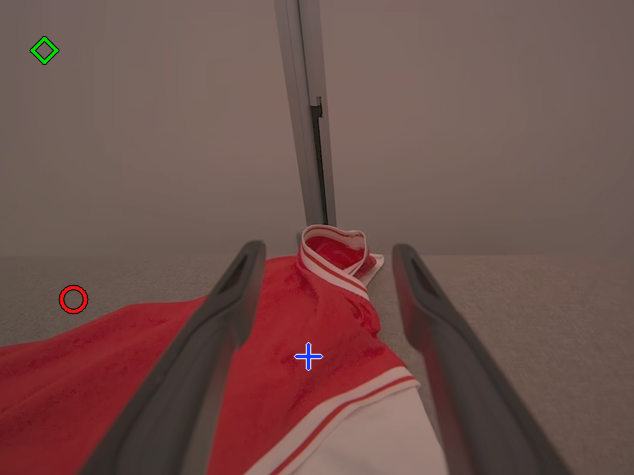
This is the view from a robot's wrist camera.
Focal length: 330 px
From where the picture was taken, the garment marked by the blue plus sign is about 216 mm away.
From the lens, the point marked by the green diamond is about 603 mm away.
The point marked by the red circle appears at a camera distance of 366 mm.
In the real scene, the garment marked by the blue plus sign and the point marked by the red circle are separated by 304 mm, point to point.
